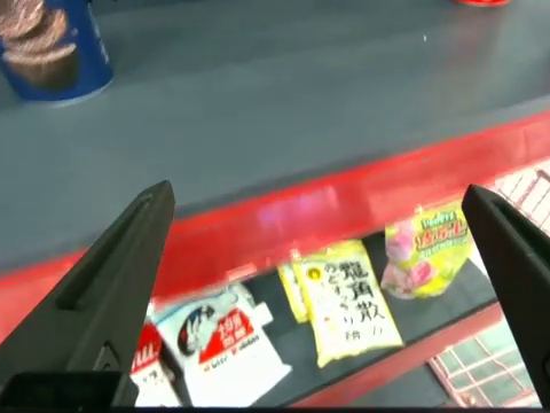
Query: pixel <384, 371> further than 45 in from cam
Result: no
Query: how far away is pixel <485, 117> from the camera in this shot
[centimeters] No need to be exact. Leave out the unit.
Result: 23
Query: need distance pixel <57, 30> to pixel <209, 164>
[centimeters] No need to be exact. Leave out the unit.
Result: 13
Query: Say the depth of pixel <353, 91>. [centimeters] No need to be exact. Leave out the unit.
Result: 26
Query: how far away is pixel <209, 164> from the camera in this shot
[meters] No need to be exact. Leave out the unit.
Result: 0.21
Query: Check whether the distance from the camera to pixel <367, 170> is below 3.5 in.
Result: no
